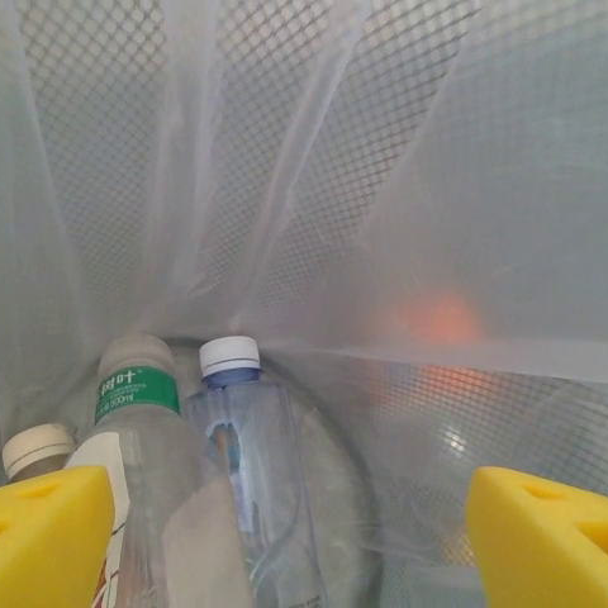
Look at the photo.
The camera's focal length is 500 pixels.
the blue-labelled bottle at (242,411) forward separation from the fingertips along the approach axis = 14.9 cm
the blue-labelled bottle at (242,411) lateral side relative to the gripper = left
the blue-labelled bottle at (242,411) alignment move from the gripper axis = 2.5 cm left, then 9.7 cm down
